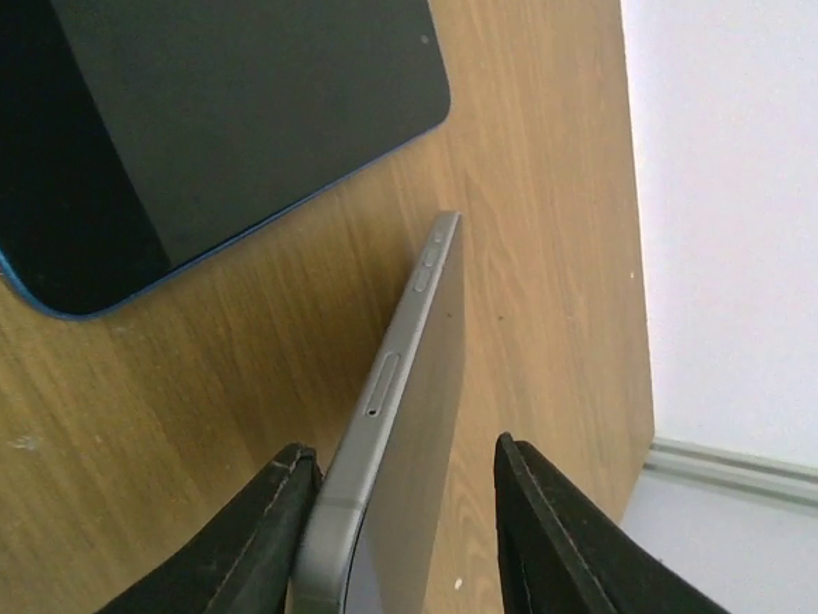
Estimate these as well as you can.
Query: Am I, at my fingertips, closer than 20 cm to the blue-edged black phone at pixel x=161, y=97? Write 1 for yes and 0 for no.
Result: 1
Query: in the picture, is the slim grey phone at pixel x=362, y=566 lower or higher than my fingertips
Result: lower
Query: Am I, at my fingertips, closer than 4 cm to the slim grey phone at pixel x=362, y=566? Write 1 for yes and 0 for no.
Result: 1
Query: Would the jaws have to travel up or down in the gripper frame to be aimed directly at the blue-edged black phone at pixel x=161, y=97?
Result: up
